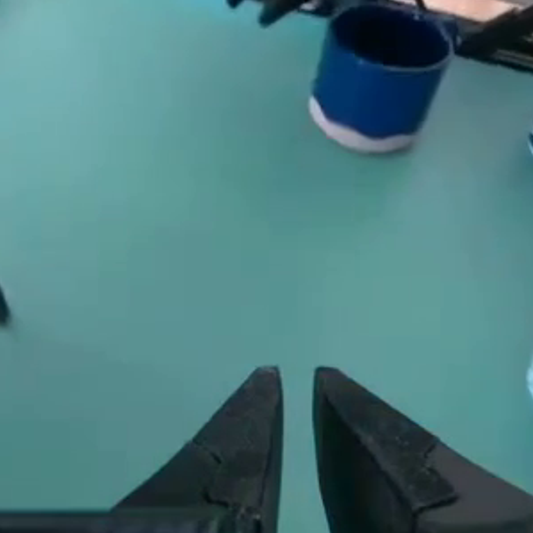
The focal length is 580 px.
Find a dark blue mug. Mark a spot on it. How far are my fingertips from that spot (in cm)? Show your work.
Where the fingertips would meet: at (299, 392), depth ≈ 11.0 cm
Dark blue mug: at (389, 43), depth ≈ 51.2 cm
Ahead = object depth - fingertip depth = 51.2 - 11.0 = 40.2 cm
Right of the fingertips ≈ 11.8 cm
Down from the fingertips ≈ -23.9 cm
Total distance = √(ahead² + right² + down²) = √(40.2² + 11.8² + (-23.9)²) = 48.2 cm
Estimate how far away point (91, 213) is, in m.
0.432
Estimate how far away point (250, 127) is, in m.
0.510
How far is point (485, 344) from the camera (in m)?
0.401
